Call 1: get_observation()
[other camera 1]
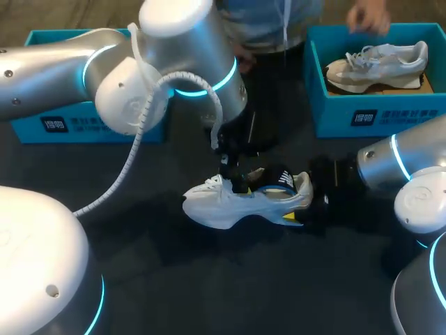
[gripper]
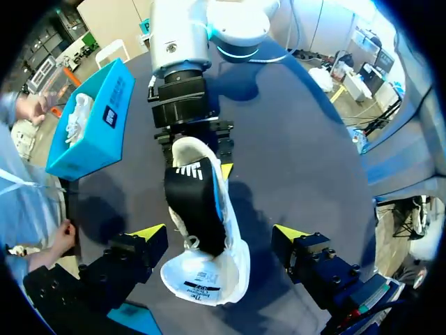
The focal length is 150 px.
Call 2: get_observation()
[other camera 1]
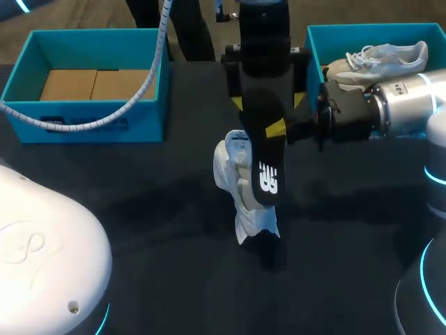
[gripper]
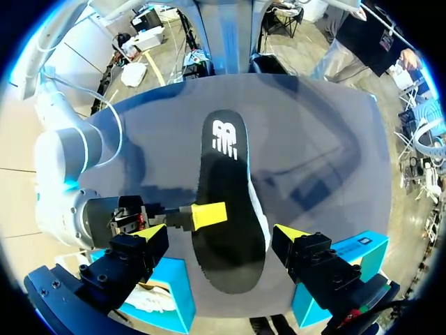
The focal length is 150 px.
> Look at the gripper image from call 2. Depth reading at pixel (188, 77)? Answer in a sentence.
It's about 926mm away.
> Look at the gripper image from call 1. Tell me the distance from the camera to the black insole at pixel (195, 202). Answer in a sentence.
The black insole at pixel (195, 202) sits about 152mm away.
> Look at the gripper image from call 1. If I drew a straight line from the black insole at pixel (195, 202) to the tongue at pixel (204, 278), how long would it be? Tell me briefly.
Close to 86mm.
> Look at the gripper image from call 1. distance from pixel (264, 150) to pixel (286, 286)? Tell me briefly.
Looks like 301mm.
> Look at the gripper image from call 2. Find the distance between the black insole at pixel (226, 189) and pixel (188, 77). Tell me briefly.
Best guess: 1081mm.
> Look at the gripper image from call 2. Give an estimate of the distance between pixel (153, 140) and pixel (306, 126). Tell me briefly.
Just about 525mm.
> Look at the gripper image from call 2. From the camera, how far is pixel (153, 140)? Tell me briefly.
Looks like 466mm.
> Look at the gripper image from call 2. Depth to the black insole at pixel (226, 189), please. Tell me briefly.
Depth: 166mm.
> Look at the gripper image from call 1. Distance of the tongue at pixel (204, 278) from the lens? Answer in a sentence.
That's 126mm.
